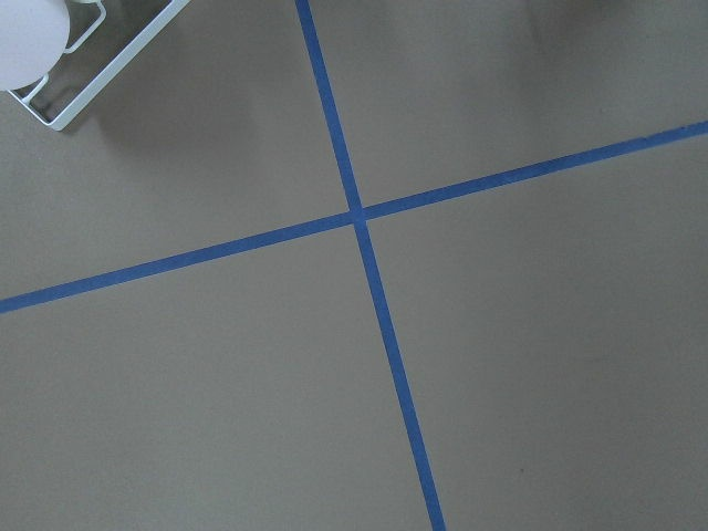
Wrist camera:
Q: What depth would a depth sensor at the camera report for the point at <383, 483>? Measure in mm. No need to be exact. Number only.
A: 386
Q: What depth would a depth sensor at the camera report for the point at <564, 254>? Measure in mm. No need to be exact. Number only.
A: 394
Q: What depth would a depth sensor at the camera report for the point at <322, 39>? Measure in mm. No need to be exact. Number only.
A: 395
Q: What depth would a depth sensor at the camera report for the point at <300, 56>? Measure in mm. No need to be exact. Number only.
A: 394
